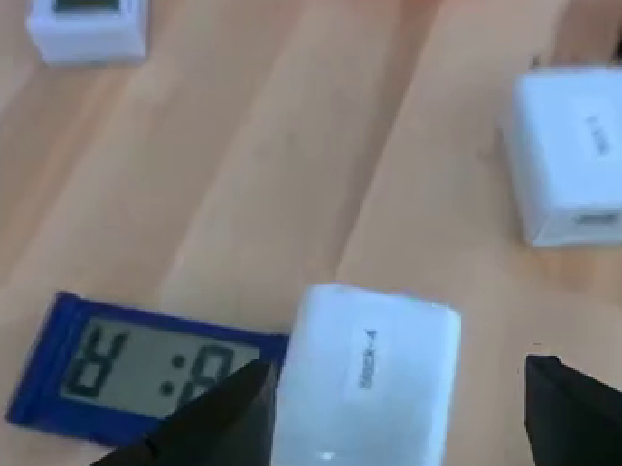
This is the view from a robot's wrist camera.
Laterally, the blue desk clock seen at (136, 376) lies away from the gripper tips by 6.6 cm left.
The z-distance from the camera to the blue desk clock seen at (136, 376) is 14.7 cm.
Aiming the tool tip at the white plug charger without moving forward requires 0.7 cm left and 1.4 cm down.
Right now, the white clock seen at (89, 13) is 17.3 cm from the gripper tips.
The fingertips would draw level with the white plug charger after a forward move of 1.6 cm.
